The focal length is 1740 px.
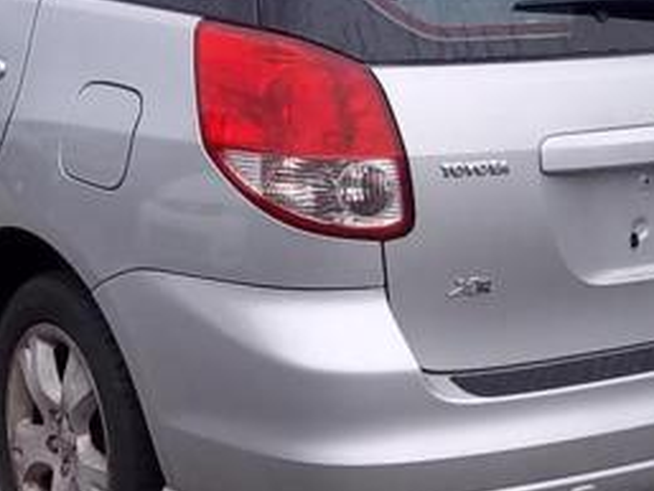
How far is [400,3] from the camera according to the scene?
3.05m

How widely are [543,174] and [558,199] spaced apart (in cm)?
6

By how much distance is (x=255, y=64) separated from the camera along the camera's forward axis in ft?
9.87

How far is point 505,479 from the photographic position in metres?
2.96

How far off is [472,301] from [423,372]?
0.15m

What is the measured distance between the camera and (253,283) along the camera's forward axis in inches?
116

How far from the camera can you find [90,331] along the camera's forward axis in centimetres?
328

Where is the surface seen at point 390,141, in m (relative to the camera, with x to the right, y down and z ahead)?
(0.11, -0.17, 2.92)

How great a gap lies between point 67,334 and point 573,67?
110 cm

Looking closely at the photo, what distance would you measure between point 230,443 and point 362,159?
0.55m

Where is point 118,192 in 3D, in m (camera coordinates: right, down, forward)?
(-0.38, -0.10, 3.16)

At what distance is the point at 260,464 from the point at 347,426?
180mm

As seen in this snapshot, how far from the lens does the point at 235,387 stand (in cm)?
296

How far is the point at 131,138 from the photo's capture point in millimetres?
3164

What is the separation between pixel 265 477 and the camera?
298 cm

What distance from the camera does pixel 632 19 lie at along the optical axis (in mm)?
3214

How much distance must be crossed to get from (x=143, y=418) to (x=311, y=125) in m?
0.67

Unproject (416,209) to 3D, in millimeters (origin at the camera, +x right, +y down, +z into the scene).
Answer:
(149, -60, 2922)
